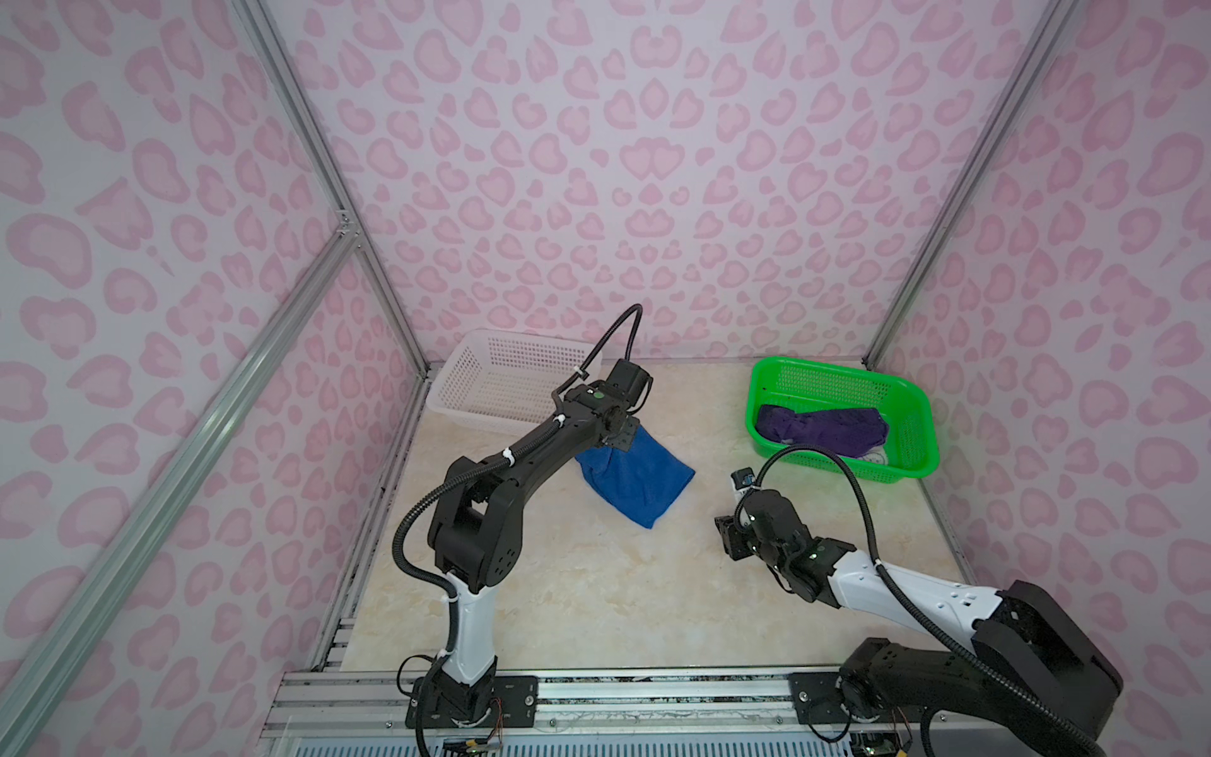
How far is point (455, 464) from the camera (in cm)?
53.2
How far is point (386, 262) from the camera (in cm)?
104.0
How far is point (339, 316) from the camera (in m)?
0.95
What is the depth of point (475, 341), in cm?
116.0
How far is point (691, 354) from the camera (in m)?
1.26
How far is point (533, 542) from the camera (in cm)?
93.0
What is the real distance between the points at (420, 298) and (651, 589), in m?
0.83
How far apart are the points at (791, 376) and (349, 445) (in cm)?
98.6
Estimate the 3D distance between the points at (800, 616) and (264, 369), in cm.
95.7
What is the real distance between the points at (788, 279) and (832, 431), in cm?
35.9
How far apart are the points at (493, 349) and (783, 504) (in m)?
0.80
